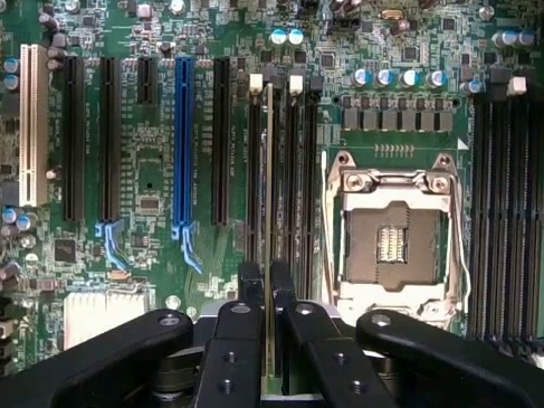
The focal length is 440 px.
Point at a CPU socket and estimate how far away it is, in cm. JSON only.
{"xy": [395, 240], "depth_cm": 24.2}
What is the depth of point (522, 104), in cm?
23.6
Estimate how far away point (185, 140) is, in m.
0.236
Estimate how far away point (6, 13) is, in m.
0.243
